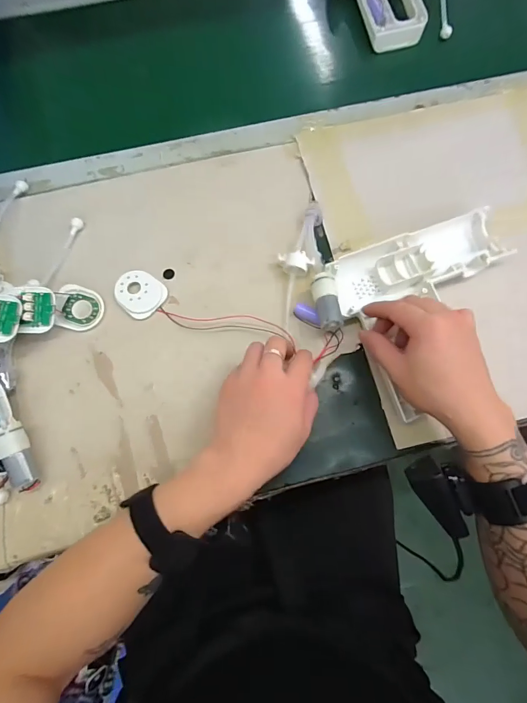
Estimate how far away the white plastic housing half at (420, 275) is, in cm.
40.0
